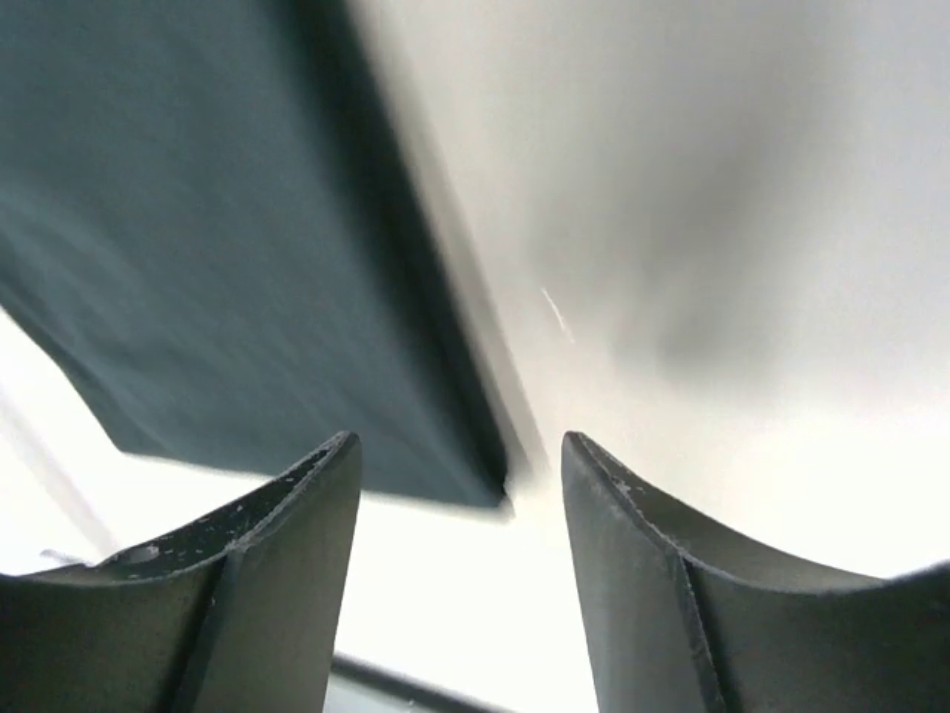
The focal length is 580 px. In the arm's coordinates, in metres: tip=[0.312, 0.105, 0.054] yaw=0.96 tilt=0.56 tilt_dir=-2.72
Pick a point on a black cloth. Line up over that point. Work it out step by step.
Black cloth: pixel (218, 260)
Where the gripper would land: (526, 360)
Gap right in the image ≈ -0.112 m
Gap up in the image ≈ 0.014 m
Image right, in the arm's axes = (cos(yaw), sin(yaw)) = (cos(0.96), sin(0.96)) = (0.574, 0.819)
Image up, in the arm's axes = (-sin(yaw), cos(yaw)) = (-0.819, 0.574)
Move = gap right * image right + gap up * image up = -0.112 * (0.574, 0.819) + 0.014 * (-0.819, 0.574) = (-0.076, -0.084) m
New position = tip + move = (0.312, 0.105) + (-0.076, -0.084) = (0.236, 0.021) m
Distance to move = sqrt((-0.076)^2 + (-0.084)^2) = 0.113 m
Lined up before moving (within 0.02 m)? 0.113 >= 0.02, so no
